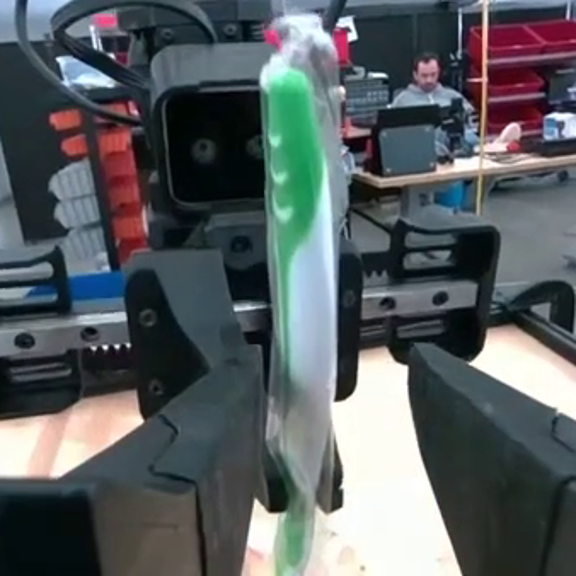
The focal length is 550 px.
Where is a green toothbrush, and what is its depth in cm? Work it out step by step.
Position in the image: (299, 193)
Edges: (275, 318), (337, 317)
Size in the image = sqrt((337 - 275)^2 + (318 - 317)^2) = 62 px
Physical size: about 1.3 cm
Depth = focal length * physical size / size in the image = 550 * 1.3 / 62 = 11.5 cm
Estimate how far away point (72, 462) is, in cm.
50.1
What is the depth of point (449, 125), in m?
2.51
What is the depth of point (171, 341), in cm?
16.2
